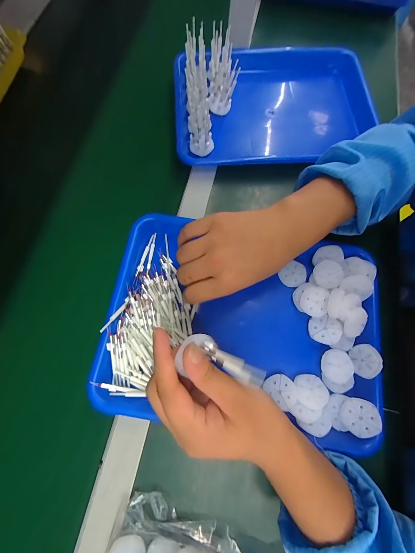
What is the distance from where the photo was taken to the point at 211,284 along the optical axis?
24.6cm

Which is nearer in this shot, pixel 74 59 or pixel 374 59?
pixel 374 59

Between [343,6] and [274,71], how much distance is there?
25.9cm

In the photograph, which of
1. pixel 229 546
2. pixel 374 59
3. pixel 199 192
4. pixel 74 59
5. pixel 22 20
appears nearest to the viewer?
pixel 229 546

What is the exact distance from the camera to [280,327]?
12.35 inches

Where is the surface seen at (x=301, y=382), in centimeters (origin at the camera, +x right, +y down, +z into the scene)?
(11.2, 12.6, 27.6)

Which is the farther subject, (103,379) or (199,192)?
(199,192)

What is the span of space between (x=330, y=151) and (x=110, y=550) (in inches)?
18.96

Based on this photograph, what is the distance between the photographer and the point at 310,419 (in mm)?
257

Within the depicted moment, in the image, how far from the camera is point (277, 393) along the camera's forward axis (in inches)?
10.65

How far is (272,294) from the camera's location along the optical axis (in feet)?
1.06

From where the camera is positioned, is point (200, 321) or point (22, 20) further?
point (22, 20)

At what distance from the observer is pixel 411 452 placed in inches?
9.96

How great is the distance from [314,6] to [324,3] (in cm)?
2.0

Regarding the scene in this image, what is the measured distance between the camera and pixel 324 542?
0.607ft

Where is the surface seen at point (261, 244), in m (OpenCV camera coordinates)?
(0.056, -0.034, 0.242)

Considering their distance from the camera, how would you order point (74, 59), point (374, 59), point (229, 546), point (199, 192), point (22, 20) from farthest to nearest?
point (74, 59)
point (22, 20)
point (374, 59)
point (199, 192)
point (229, 546)

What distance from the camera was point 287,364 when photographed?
295 mm

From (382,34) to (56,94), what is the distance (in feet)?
6.73

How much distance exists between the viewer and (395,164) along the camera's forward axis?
25.3cm

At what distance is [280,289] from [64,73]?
2.28 meters

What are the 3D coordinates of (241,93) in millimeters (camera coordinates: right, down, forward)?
(63, -342, 432)

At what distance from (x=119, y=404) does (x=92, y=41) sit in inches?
88.42
